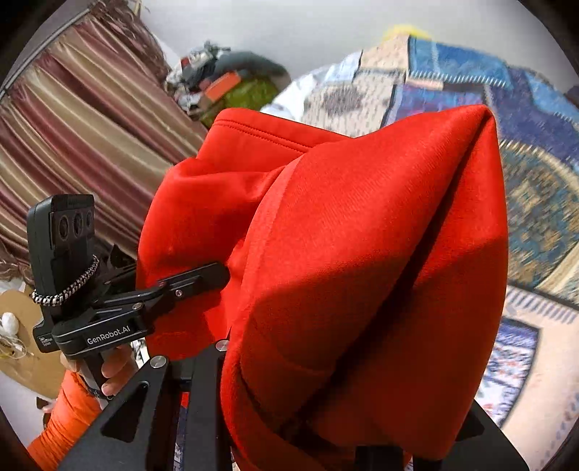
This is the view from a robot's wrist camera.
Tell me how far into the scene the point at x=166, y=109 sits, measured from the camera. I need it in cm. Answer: Roughly 127.3 centimetres.
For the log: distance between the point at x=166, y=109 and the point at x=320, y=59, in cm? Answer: Around 117.4 centimetres.
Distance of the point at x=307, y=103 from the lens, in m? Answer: I'd estimate 0.485 metres.
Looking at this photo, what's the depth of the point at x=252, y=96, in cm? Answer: It's roughly 125.7 centimetres from the lens.
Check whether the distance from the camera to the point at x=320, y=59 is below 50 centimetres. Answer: No.
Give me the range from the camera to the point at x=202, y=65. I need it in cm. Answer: I'd say 103.6 centimetres.
